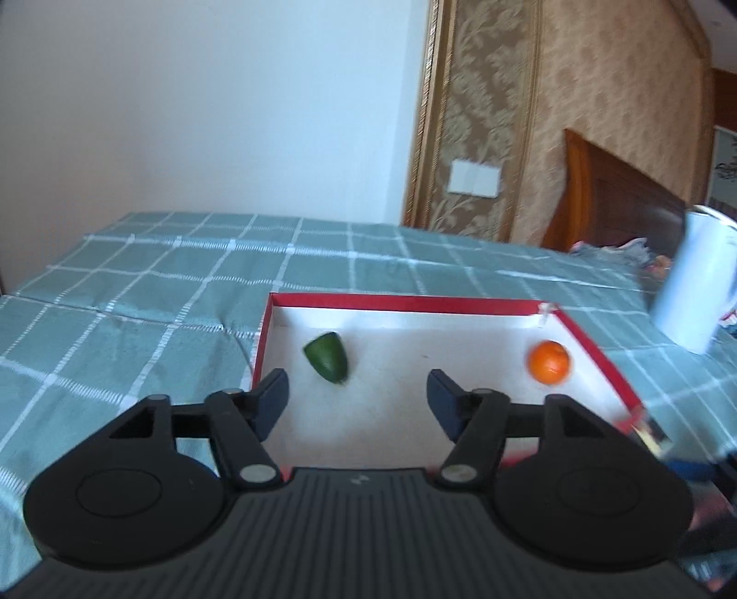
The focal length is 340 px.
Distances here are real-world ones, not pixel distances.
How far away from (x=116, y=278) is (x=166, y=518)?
1.385 feet

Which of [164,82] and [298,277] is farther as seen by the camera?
[164,82]

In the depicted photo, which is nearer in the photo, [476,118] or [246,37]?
[246,37]

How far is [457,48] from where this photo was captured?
0.702 metres

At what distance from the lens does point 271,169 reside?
0.800 metres

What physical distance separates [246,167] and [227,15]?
15.95 inches

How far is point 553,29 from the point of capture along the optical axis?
2.572 feet

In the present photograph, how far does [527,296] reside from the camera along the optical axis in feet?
1.523

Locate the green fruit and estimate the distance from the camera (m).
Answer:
(328,357), 0.260 m

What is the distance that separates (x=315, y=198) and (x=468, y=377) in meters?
0.698

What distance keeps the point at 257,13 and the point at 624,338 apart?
0.987 meters

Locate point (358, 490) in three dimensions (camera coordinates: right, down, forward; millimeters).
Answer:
(0, 37, 55)

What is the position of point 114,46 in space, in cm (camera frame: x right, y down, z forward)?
(-59.1, -59.2, 50.3)

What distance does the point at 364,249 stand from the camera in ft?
1.760

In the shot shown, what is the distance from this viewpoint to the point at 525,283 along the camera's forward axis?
504 millimetres

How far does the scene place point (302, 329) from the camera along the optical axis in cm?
32.2

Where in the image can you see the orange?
(549, 362)

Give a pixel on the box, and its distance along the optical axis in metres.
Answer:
(406, 302), 0.338 metres

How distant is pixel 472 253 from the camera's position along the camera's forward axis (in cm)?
59.3
